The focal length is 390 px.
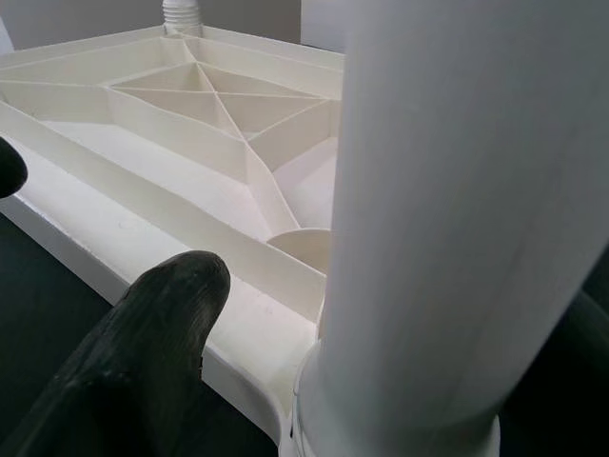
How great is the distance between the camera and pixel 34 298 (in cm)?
15.9

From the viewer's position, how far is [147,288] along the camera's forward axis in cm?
7.1

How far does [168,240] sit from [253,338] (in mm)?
67

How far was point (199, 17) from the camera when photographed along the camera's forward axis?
39.5 cm

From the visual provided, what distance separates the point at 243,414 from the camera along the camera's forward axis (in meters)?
0.114

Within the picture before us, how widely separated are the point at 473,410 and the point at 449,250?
2.7 centimetres

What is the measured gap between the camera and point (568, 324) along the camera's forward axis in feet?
0.197

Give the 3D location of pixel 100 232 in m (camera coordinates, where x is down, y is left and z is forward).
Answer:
(0.005, 0.089, 0.166)

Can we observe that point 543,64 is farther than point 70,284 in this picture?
No

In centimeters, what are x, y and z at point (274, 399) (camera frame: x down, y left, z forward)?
(4.8, 0.8, 10.4)

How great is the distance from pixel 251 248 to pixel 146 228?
5.8 centimetres

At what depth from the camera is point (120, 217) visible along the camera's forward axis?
17.8 centimetres

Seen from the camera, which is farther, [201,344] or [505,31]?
[201,344]

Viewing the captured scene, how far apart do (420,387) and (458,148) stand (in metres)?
0.035

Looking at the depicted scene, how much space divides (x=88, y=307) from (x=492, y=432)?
149 mm

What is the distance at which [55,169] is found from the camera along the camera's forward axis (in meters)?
0.207

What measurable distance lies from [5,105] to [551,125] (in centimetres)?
28.2

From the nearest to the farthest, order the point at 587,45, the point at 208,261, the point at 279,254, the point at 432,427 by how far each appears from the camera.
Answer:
the point at 587,45 < the point at 432,427 < the point at 208,261 < the point at 279,254

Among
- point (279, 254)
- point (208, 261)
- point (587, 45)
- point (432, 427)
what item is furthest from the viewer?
point (279, 254)

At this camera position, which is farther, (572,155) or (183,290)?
(183,290)

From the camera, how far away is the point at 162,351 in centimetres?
6.2

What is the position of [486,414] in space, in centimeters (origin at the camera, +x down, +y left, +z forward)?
(3.0, -2.9, 6.0)

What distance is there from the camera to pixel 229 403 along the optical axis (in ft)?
0.384
